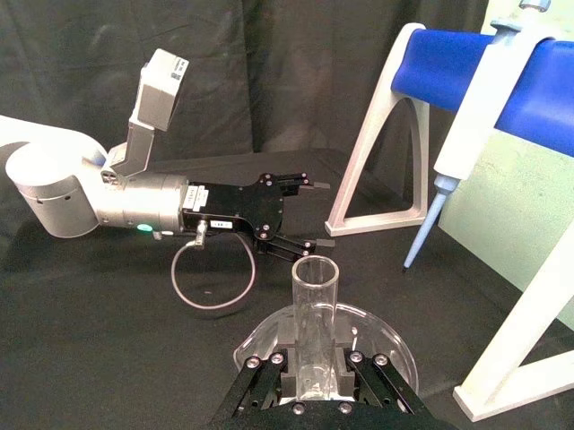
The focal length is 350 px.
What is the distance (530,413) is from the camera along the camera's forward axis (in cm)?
29.0

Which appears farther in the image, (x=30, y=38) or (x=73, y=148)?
(x=30, y=38)

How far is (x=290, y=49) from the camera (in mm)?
697

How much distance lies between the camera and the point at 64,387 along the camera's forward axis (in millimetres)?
303

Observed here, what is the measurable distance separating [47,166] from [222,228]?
16.2 centimetres

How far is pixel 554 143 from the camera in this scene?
0.800ft

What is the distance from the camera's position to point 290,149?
0.820 m

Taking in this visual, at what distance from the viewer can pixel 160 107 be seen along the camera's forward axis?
0.798 ft

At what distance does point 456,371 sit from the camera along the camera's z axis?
329 mm

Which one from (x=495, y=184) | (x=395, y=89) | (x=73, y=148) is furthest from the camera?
(x=495, y=184)

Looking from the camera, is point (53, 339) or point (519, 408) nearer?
point (519, 408)

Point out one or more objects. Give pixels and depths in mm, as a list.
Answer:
- tube (314, 313): 133 mm

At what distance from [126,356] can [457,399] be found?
297 mm

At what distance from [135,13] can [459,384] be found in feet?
2.298

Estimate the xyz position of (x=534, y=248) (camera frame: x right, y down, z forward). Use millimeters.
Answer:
(512, 68, 721)

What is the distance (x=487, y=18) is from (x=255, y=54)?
0.466 metres

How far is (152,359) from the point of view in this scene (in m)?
0.327

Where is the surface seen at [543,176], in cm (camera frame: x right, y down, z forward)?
(49.6, -7.5, 67.6)
